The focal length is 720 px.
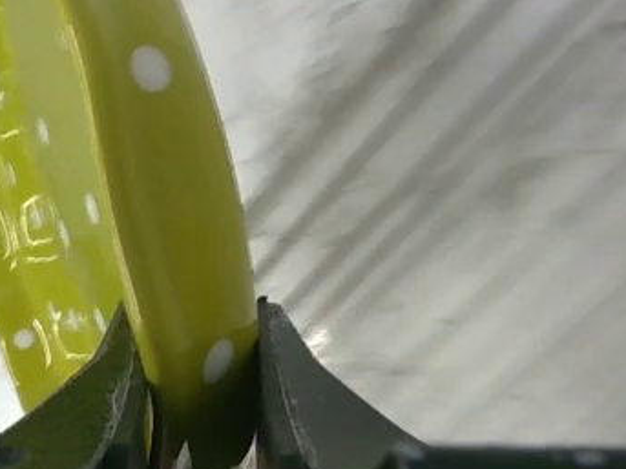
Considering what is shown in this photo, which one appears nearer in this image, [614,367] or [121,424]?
[121,424]

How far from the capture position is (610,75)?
0.275 m

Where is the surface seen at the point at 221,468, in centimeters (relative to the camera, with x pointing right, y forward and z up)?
(-1.5, 11.8, -3.9)

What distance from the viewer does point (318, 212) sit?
0.330m

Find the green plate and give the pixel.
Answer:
(81, 108)

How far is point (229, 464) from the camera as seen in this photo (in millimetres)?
120

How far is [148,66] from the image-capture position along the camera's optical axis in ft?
0.339

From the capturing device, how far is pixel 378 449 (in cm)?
7.8

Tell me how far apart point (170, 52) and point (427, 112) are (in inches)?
8.39

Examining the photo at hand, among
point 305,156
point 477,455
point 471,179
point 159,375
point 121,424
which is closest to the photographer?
point 477,455

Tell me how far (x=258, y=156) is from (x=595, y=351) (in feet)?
0.551

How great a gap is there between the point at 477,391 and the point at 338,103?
13.7cm

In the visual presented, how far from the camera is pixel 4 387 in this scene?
0.431m

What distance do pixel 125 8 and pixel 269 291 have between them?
0.246m

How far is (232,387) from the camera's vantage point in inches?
4.56

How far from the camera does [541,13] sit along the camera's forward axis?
28.7cm

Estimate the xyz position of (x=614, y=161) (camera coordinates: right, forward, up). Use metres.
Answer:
(0.108, 0.274, 0.027)

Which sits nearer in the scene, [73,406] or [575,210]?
[73,406]
